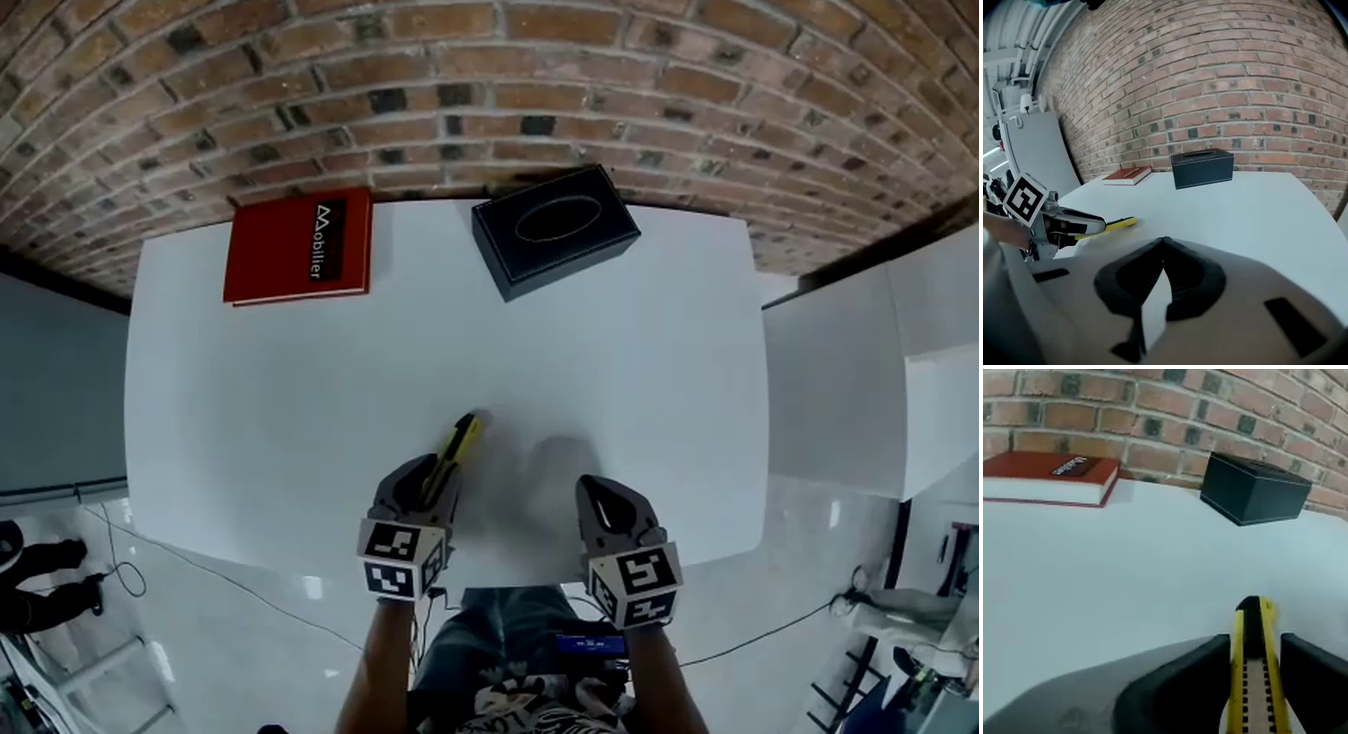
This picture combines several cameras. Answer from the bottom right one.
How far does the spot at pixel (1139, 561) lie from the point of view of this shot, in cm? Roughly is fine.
About 21 cm.
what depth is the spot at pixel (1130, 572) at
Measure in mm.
About 198 mm.
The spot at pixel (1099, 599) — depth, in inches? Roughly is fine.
About 7 in.
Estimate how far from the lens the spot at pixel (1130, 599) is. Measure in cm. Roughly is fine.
About 17 cm.
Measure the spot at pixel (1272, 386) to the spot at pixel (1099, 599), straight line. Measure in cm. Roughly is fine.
About 49 cm.
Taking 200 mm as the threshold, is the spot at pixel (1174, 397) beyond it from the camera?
Yes.
